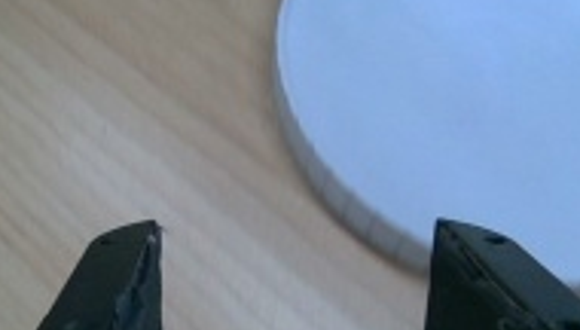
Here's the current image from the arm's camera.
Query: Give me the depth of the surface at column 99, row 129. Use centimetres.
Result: Close to 22.1 centimetres.
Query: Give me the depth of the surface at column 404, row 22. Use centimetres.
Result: Close to 24.0 centimetres.
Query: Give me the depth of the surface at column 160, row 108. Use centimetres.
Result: Close to 22.7 centimetres.
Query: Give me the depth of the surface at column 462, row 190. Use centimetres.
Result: Close to 20.3 centimetres.
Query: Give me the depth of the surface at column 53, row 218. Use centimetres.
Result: Close to 20.2 centimetres.
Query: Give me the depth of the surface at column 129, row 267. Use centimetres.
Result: Close to 8.5 centimetres.
